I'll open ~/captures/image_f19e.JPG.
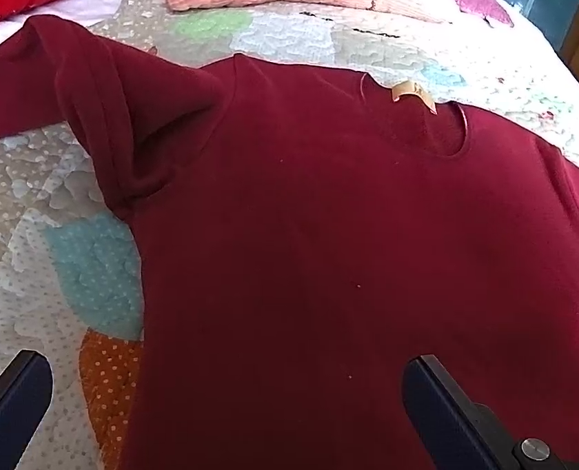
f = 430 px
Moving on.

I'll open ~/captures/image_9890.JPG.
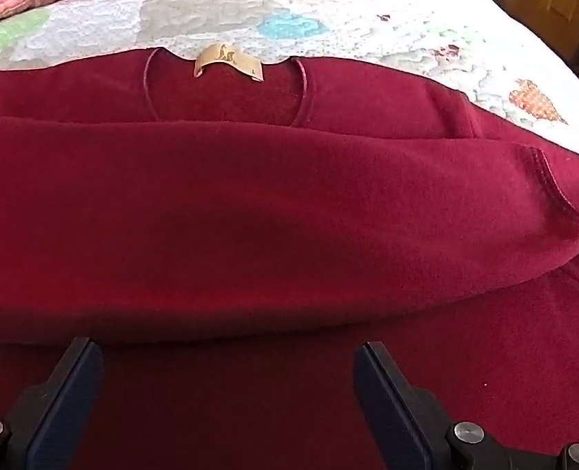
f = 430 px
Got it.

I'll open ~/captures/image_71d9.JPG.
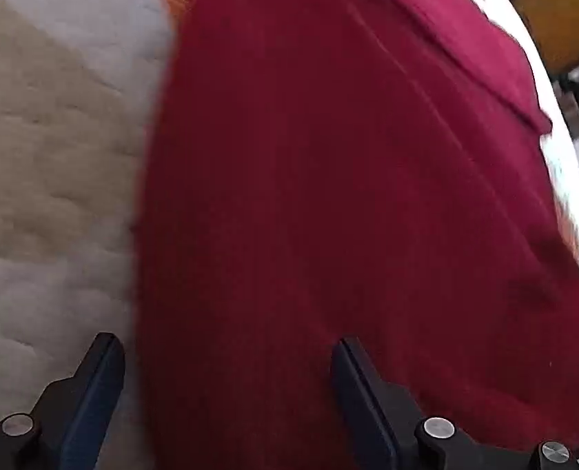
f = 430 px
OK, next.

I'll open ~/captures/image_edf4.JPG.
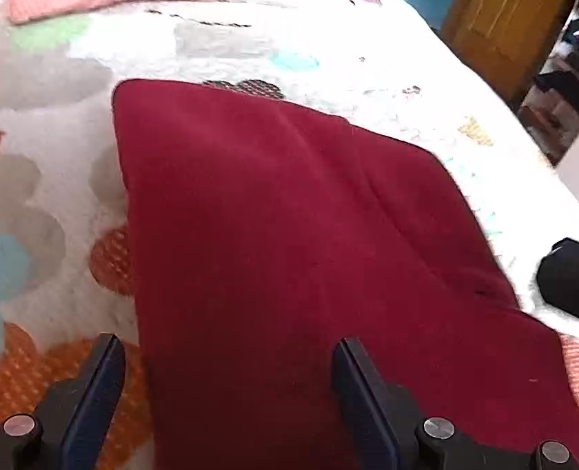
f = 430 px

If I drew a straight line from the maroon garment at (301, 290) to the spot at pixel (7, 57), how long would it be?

35.3 centimeters

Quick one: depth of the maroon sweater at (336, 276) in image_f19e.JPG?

21.0 centimeters

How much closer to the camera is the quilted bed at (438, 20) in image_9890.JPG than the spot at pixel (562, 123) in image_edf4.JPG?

148.1 centimeters

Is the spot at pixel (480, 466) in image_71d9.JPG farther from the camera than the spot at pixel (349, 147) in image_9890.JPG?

no

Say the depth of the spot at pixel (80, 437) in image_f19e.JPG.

14.2 centimeters

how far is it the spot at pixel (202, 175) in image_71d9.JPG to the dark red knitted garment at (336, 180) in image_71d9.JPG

5.5 centimeters

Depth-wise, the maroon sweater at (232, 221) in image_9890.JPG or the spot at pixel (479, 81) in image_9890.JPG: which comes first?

the maroon sweater at (232, 221) in image_9890.JPG

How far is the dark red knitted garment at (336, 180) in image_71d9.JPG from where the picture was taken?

16.4 centimeters

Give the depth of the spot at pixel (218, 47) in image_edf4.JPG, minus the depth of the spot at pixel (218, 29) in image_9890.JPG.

9.3 centimeters

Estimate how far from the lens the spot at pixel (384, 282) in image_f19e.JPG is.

21.5 centimeters

